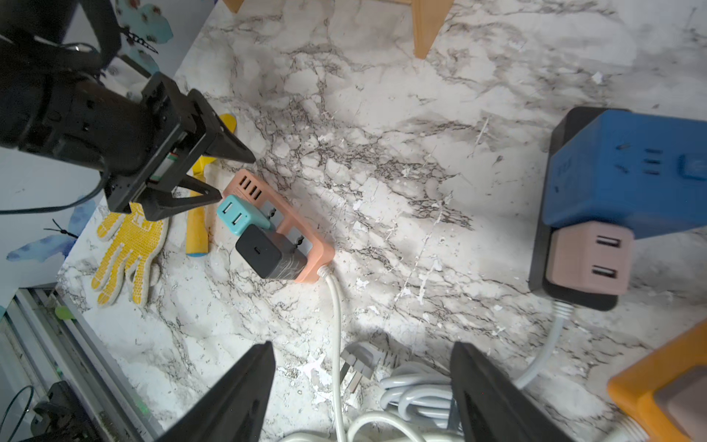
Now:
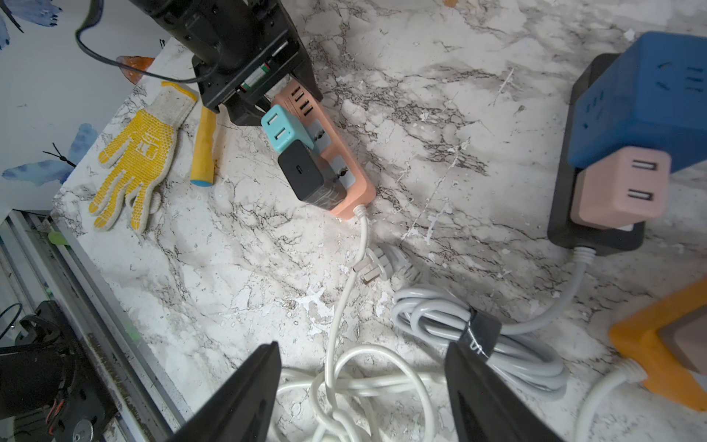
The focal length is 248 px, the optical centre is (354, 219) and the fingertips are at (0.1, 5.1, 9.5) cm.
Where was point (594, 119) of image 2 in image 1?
[563, 185]
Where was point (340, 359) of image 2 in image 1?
[349, 429]
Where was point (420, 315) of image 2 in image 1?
[407, 403]
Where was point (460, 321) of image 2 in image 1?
[446, 401]
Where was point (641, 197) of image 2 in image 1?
[605, 274]
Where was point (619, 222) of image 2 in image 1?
[590, 290]
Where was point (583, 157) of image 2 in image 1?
[555, 221]
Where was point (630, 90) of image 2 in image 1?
[590, 170]
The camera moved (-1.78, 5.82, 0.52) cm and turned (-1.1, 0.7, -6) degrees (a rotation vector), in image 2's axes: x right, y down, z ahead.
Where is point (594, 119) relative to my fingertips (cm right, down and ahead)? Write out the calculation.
Same point in image 1: (563, 185)
Lens distortion: small
Without the rotation = (563, 185) rotated by (1.1, -0.7, 6) degrees = (561, 202)
Disparity in y = 202 - 119 = 83 px
Pixels from centre = 202 - 219 = -17 px
Depth = (focal length * move down - pixels from centre * move ahead) / disparity = (248 * 5.82 - (-17) * 0.52) / 83 = (1443.36 - (-8.84)) / 83 = 1452.2 / 83 = 17.5 cm
Right of the camera ≈ 16.9 cm
Down from the camera ≈ -6.6 cm
From the fingertips = (right, down, depth) - fingertips = (16.9, -6.6, 17.5) - (0.1, 5.1, 9.5) = (16.8, -11.7, 8.0) cm
Would the fingertips close on that exact spot? no
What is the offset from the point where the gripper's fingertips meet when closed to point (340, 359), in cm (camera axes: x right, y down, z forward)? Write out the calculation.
Same point in image 1: (349, 429)
Lens distortion: small, but non-square pixels can throw off triangulation
Depth by eye ≈ 23.1 cm
Right of the camera ≈ -1.4 cm
Down from the camera ≈ 12.2 cm
From the fingertips = (right, down, depth) - fingertips = (-1.4, 12.2, 23.1) - (0.1, 5.1, 9.5) = (-1.5, 7.1, 13.6) cm
Would the fingertips close on that exact spot? no
